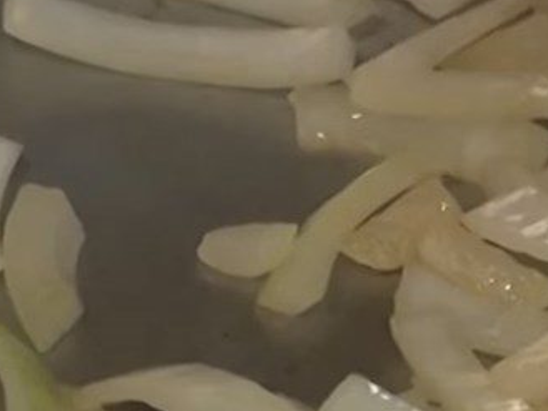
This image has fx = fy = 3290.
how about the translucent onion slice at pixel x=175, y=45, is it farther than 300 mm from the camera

yes

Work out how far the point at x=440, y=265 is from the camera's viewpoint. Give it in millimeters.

420

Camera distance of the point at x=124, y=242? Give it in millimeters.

433

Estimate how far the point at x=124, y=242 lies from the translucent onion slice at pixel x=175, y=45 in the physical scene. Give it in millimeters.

32

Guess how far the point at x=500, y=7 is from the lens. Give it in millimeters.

448

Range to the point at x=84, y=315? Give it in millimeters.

425

